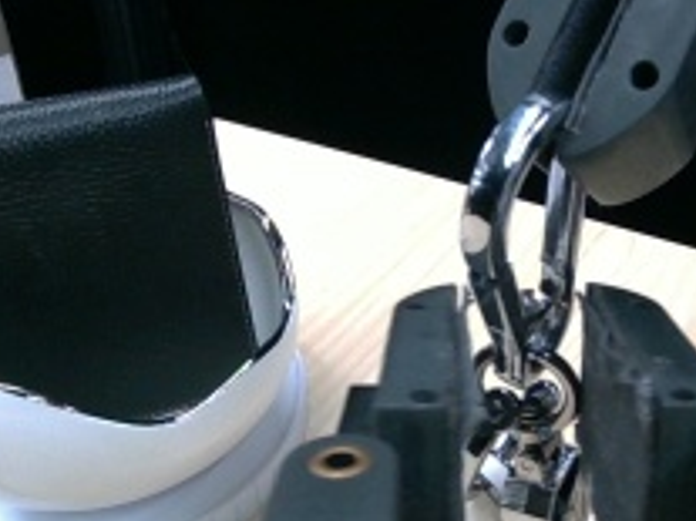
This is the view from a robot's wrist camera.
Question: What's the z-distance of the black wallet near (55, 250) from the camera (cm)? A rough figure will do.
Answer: 24 centimeters

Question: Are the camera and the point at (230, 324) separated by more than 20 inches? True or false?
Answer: False

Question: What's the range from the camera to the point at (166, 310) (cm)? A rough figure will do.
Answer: 26 centimeters

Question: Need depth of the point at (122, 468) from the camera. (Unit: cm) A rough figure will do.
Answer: 23 centimeters

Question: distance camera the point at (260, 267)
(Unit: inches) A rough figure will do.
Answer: 11 inches

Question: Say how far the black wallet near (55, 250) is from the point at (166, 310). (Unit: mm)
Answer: 39 millimeters

